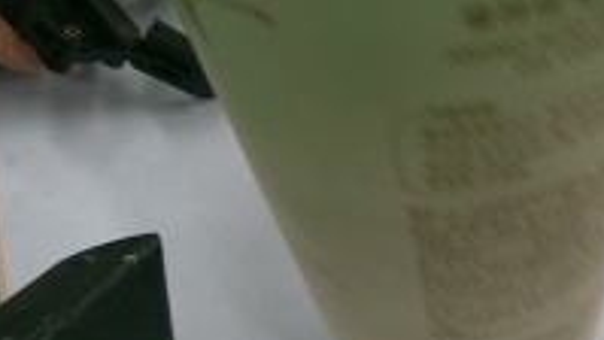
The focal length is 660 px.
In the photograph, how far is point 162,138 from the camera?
30.9 cm

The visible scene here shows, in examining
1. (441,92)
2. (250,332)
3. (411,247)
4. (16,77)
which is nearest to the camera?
(441,92)

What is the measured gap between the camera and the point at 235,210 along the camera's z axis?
0.893 ft

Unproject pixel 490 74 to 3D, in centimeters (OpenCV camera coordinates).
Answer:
(2.2, -1.1, 7.4)

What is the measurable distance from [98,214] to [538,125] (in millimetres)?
236

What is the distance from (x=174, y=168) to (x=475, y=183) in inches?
8.67

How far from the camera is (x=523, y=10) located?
0.068m

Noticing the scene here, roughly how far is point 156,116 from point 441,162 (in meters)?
0.248

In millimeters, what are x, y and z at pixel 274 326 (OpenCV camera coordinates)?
(-9, 55, 234)

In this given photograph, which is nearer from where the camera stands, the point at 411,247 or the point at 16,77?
the point at 411,247

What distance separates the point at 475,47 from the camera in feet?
0.234

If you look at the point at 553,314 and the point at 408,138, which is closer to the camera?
the point at 408,138

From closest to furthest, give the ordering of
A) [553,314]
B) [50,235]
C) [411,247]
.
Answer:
[411,247]
[553,314]
[50,235]

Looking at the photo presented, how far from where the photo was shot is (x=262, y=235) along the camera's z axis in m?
0.261

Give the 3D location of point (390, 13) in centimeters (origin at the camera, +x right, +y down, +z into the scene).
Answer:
(0.9, -1.6, 6.9)

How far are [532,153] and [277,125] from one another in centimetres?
3.4

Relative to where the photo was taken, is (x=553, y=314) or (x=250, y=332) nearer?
(x=553, y=314)

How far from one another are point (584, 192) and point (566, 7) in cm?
3.7

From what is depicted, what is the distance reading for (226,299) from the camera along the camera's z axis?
9.71 inches

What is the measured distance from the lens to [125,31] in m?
0.286

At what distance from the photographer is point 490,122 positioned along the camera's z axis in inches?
3.14

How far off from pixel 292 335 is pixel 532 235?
14.5cm

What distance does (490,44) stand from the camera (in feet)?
0.233
